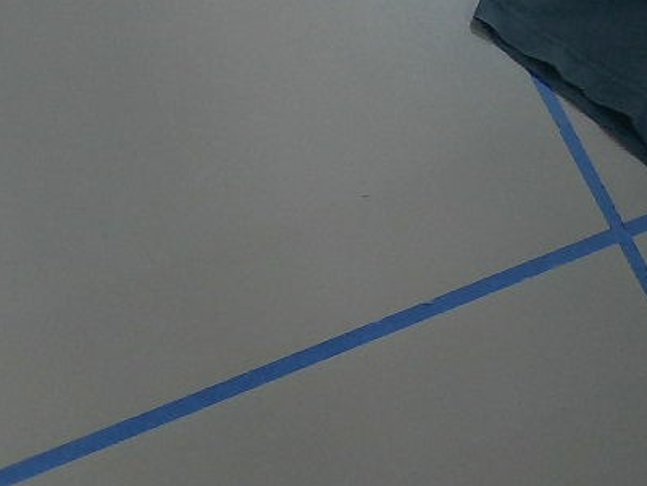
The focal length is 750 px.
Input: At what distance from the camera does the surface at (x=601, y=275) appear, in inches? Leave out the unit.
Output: 18
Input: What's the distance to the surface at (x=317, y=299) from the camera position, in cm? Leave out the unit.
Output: 45
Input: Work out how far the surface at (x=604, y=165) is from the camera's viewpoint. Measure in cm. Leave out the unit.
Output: 49
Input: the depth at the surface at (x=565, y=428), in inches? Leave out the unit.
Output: 17
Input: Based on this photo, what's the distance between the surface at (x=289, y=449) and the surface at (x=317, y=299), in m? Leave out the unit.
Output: 0.09
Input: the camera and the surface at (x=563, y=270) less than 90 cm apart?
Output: yes
